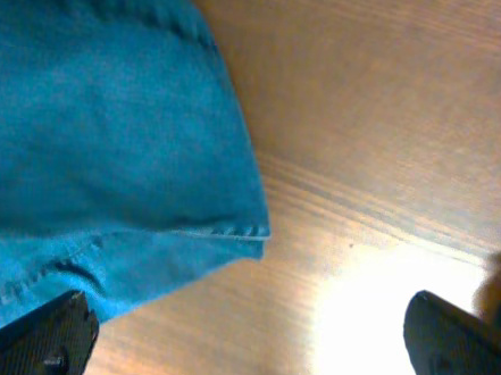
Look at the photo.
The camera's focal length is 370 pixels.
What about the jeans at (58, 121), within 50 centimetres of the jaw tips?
yes
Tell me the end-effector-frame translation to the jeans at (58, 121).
left by 17.9 centimetres, down by 2.4 centimetres, forward by 26.0 centimetres
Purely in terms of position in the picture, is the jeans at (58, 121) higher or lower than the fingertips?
higher
